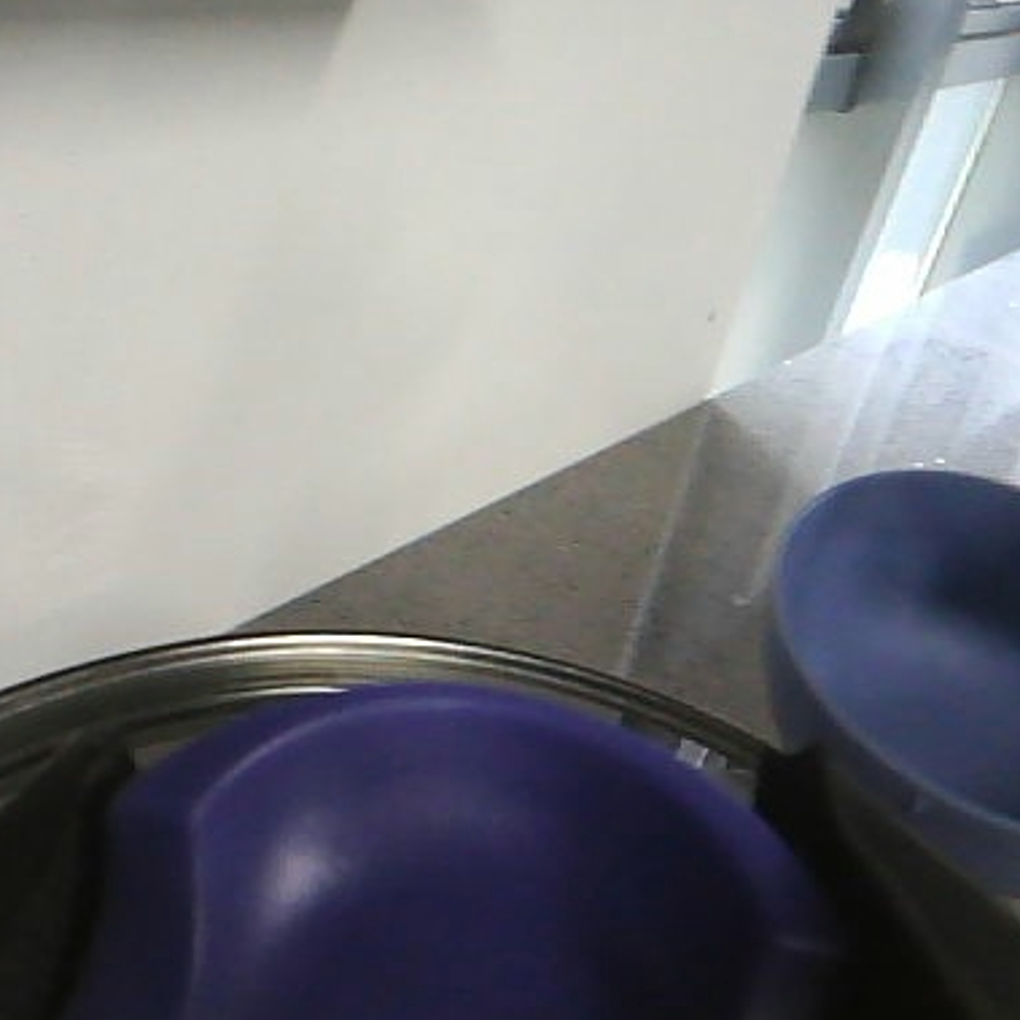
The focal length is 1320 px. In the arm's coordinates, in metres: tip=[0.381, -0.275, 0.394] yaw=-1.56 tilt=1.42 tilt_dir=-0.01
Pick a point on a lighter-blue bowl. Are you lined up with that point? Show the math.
Lighter-blue bowl: pixel (929, 604)
Spot straight below the gripper: (446, 834)
Error right in the image ≈ 0.191 m
Error up in the image ≈ 0.285 m
Image right, in the arm's axes = (cos(yaw), sin(yaw)) = (cos(-1.56), sin(-1.56)) = (0.011, -1.000)
Image up, in the arm's axes = (-sin(yaw), cos(yaw)) = (1.000, 0.011)
Move = error right × image right + error up × image up = 0.191 × (0.011, -1.000) + 0.285 × (1.000, 0.011) = (0.287, -0.188) m
New position = tip + move = (0.381, -0.275) + (0.287, -0.188) = (0.668, -0.463) m
Length of the move = √(0.287² + (-0.188)²) = 0.343 m
Lined up (within 0.02 m)? 0.343 ≥ 0.02, so no
